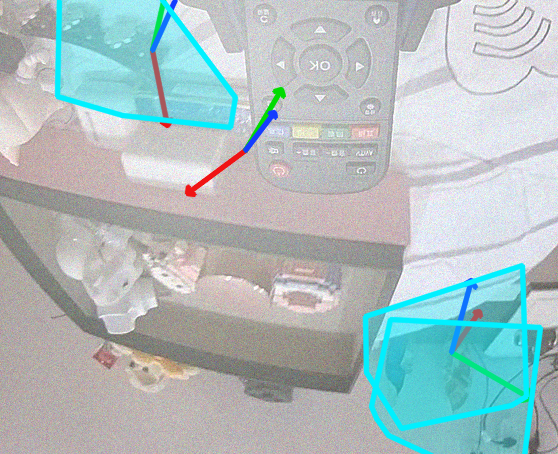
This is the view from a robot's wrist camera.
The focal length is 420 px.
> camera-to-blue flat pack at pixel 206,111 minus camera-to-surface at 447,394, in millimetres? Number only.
-827
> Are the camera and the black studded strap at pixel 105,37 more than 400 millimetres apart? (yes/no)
no
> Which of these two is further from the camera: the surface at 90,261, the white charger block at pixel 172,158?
surface at 90,261
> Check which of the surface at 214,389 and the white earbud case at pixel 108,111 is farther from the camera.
surface at 214,389
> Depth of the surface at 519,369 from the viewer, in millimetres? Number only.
1053
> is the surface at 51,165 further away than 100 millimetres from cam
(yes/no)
yes
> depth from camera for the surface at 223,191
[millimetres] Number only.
210
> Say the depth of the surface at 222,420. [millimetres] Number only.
1113
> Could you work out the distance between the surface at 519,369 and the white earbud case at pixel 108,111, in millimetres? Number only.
1268
